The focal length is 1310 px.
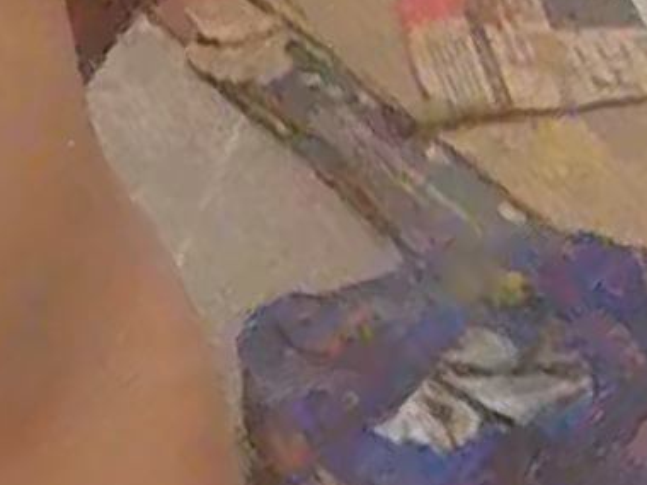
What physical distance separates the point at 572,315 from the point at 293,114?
0.29 metres

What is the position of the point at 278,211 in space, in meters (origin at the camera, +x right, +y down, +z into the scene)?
(-0.027, -0.019, 0.826)

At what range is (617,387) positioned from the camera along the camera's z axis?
632mm

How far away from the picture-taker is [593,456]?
62.1 cm

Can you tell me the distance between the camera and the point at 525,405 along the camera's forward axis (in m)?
0.63

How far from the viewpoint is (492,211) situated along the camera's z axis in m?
0.79

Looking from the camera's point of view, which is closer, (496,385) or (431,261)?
(496,385)

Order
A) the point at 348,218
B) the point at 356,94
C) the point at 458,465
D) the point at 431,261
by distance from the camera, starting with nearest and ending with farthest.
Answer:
the point at 458,465 → the point at 431,261 → the point at 348,218 → the point at 356,94

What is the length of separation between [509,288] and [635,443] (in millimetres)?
112

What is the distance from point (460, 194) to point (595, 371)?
19.8cm

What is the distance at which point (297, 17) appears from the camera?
97.2 centimetres

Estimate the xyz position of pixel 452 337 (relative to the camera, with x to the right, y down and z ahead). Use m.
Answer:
(0.064, 0.048, 0.654)

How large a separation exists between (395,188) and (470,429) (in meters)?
0.23

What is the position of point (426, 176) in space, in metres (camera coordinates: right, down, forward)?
(0.065, -0.042, 0.825)

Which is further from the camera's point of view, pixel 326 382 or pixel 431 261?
pixel 431 261

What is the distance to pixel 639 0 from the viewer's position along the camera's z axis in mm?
1022

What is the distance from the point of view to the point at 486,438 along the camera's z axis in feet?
2.05

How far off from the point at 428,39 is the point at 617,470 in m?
0.41

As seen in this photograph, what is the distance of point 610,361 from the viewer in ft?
2.10

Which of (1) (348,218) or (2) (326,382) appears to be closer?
(2) (326,382)

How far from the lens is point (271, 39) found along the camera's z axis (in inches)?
37.10

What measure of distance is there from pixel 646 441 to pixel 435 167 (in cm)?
27.0

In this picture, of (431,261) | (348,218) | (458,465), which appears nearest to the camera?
(458,465)
